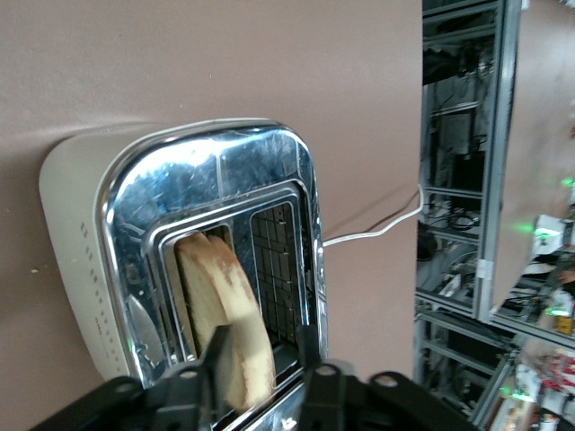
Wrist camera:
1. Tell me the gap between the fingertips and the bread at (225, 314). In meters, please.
~0.035 meters
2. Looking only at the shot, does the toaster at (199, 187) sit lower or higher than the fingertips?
higher
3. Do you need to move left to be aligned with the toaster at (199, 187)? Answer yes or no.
yes
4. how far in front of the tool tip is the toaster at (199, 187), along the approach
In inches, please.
~1.1 inches
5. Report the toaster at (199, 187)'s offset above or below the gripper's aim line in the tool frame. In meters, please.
up by 0.073 meters
